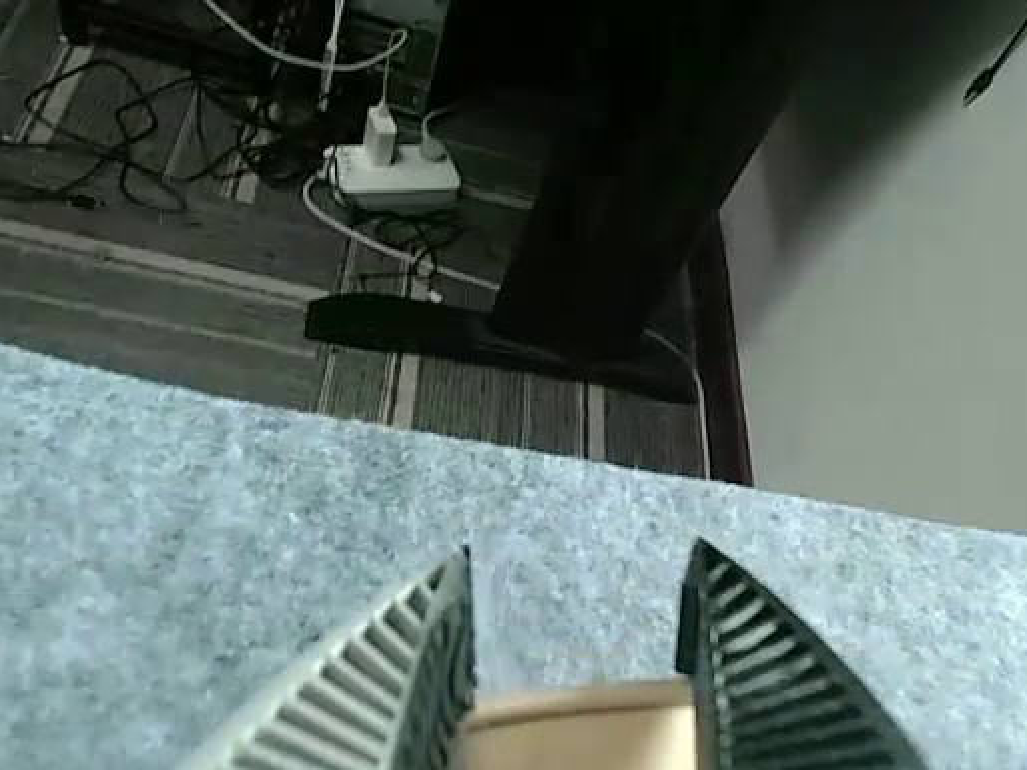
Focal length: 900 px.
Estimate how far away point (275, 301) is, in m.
1.041
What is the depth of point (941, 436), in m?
0.797
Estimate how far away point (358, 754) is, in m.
0.092
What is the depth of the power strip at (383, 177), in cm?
112.0
